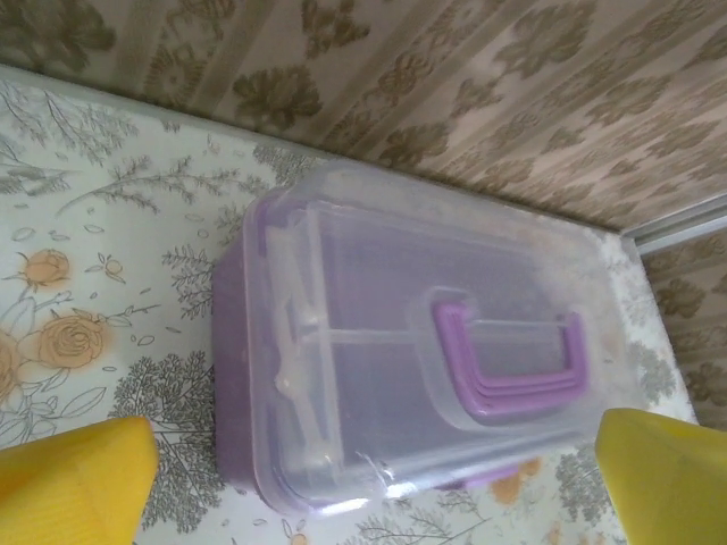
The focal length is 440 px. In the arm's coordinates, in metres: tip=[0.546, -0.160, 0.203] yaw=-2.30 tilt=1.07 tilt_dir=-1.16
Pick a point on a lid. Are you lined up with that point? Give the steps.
Lid: at (423, 358)
Going straight down, the gripper lands at: (159, 472)
Offset right in the picture ≈ 0.075 m
Offset up in the picture ≈ 0.045 m
Picture right, in the arm's axes = (cos(yaw), sin(yaw)) = (cos(-2.30), sin(-2.30)) = (-0.666, -0.746)
Picture up, in the arm's axes = (-sin(yaw), cos(yaw)) = (0.746, -0.666)
Move = offset right × picture right + offset up × picture up = 0.075 × (-0.666, -0.746) + 0.045 × (0.746, -0.666) = (-0.016, -0.086) m
Target = tip + move = (0.546, -0.160) + (-0.016, -0.086) = (0.530, -0.246) m
Length of the move = √((-0.016)² + (-0.086)²) = 0.087 m
Lined up (within 0.02 m)? 0.087 ≥ 0.02, so no
